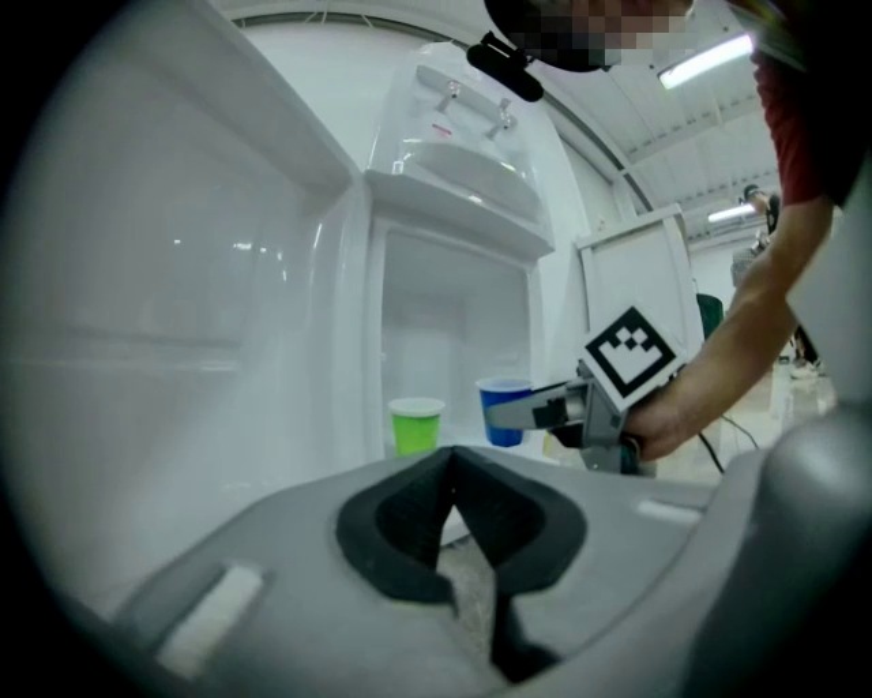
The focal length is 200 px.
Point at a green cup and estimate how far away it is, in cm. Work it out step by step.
Position in the image: (416, 424)
Opposite edges: (392, 428), (439, 422)
Apparent span = √((439 - 392)² + (428 - 422)²) = 47 px
True span ≈ 5.8 cm
Distance = focal length · true span / apparent span = 200 · 5.8 / 47 = 24.7 cm
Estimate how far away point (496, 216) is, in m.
0.23
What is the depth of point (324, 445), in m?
0.13
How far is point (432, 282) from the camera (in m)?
0.35
